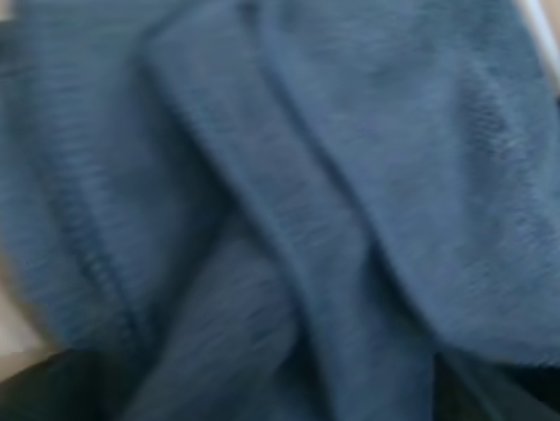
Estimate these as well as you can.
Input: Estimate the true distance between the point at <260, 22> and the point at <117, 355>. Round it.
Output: Roughly 8 cm
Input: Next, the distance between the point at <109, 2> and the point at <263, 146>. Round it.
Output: Roughly 4 cm
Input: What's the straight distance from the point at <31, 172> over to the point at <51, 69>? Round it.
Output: Roughly 2 cm
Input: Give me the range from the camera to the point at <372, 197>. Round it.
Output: Roughly 13 cm
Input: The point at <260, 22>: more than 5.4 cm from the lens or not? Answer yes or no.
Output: Yes
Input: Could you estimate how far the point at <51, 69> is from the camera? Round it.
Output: Roughly 12 cm
